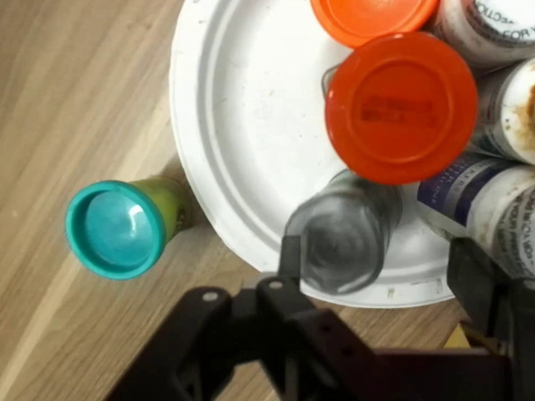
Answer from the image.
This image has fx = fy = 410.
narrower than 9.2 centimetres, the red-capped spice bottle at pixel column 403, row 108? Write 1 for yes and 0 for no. 1
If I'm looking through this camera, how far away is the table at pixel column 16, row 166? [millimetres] 262 millimetres.
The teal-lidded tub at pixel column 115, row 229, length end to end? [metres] 0.069 metres.
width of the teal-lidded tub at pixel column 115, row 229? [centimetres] 4.8 centimetres.
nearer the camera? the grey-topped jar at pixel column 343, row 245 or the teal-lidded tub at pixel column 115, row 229 The grey-topped jar.
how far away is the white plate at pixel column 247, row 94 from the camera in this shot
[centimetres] 22.5 centimetres.
